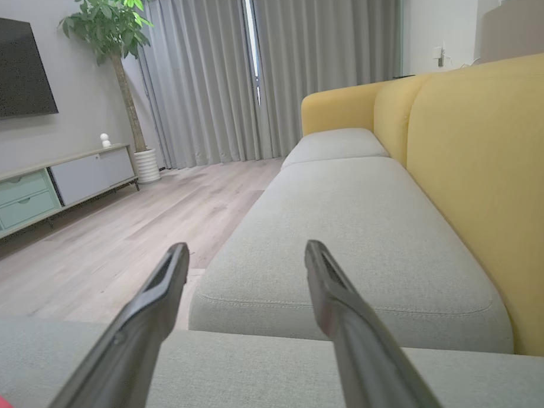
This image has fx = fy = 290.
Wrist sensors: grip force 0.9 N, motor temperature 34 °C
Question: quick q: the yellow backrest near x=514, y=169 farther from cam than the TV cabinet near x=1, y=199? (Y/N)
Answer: N

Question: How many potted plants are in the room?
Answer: There is one potted plant.

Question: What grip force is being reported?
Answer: 0.9 N

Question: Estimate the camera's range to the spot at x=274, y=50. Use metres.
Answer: I'd estimate 3.31 m.

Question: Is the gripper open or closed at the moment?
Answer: It is open.

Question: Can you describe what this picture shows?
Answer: A two-fingered gripper is held over a grey and yellow sofa in a living room with a low cabinet, a wall-mounted screen, a potted plant and grey curtains.

